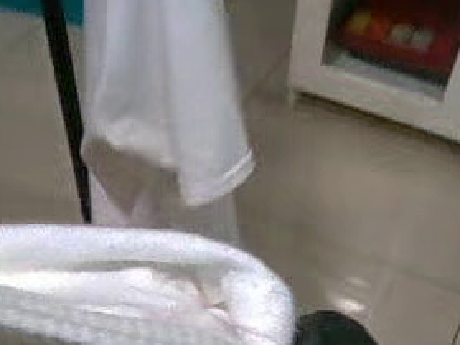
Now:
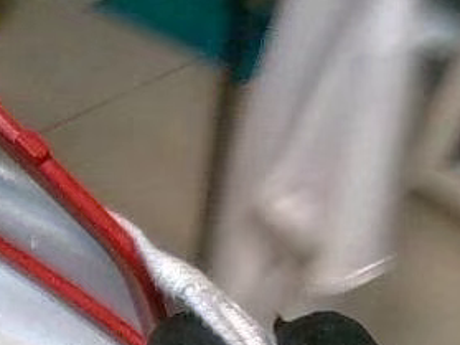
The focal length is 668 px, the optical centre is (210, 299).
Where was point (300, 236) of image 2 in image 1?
[151, 159]
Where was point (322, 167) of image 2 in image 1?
[147, 75]
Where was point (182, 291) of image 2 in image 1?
moved
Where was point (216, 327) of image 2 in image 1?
moved
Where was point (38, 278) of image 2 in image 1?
out of view
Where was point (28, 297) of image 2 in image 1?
out of view
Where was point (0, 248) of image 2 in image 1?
out of view
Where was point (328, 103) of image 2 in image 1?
out of view
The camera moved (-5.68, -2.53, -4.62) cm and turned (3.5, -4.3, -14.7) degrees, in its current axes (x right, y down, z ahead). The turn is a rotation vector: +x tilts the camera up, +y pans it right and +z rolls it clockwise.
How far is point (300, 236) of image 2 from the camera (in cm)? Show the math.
Match in image 1: (151, 159)
Lens distortion: small
Corrected for the turn = (151, 159) rotated by (-3.5, 4.3, 14.7) degrees = (233, 197)
Parallax in x = 233 − 300 = -67 px
Pixels from centre = 233 − 210 = 23 px
Depth = (focal length × move right − pixels from centre × move ahead) ÷ parallax = (668 × (-5.68) − 23 × (-4.62)) ÷ (-67) = (-3794.24 − (-106.26)) ÷ (-67) = -3687.98 ÷ (-67) = 55.0 cm
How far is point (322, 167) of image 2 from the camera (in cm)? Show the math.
Match in image 1: (147, 75)
Lens distortion: small
Corrected for the turn = (147, 75) rotated by (-3.5, 4.3, 14.7) degrees = (250, 117)
Parallax in x = 250 − 322 = -72 px
Pixels from centre = 250 − 210 = 40 px
Depth = (focal length × move right − pixels from centre × move ahead) ÷ parallax = (668 × (-5.68) − 40 × (-4.62)) ÷ (-72) = (-3794.24 − (-184.8)) ÷ (-72) = -3609.44 ÷ (-72) = 50.1 cm
